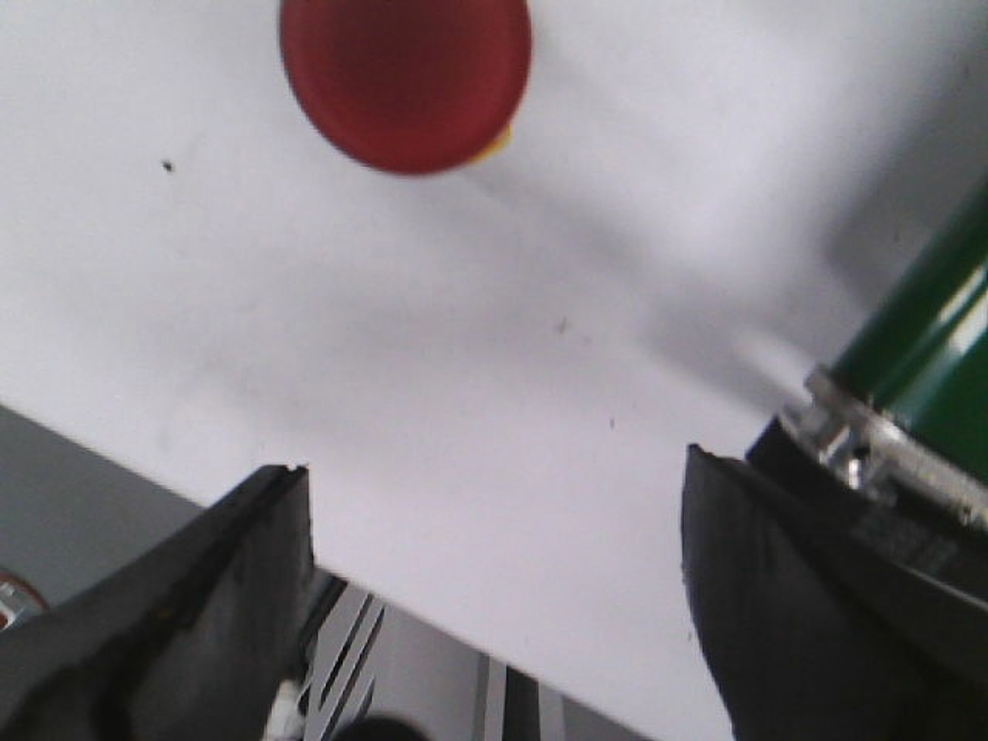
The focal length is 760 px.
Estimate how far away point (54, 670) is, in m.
0.06
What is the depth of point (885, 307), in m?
0.15
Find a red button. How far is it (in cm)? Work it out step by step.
Pixel: (412, 84)
Edges: (294, 87), (524, 87)
Span in pixels = 524 - 294 = 230 px
Real span ≈ 3.6 cm
Distance from the camera = focal length * real span / span in pixels = 760 * 3.6 / 230 = 11.9 cm
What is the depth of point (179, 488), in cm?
23.0
